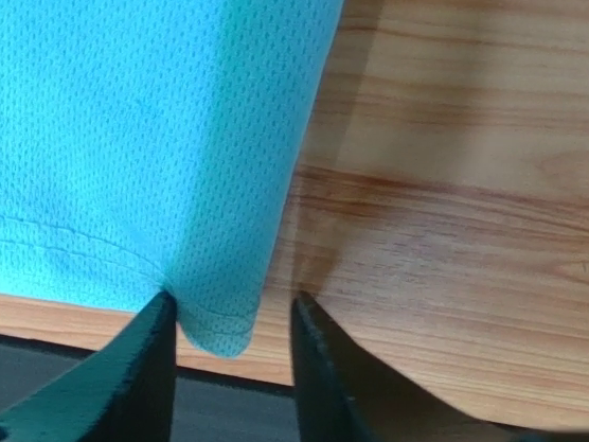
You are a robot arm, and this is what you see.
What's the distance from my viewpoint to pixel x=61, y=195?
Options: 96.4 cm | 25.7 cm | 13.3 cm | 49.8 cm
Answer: 13.3 cm
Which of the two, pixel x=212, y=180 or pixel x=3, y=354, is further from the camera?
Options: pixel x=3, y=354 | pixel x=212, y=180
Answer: pixel x=3, y=354
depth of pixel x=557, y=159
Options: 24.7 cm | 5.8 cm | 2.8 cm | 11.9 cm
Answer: 11.9 cm
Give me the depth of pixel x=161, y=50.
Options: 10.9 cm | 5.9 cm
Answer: 10.9 cm
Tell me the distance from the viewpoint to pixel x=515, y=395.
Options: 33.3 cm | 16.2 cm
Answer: 16.2 cm
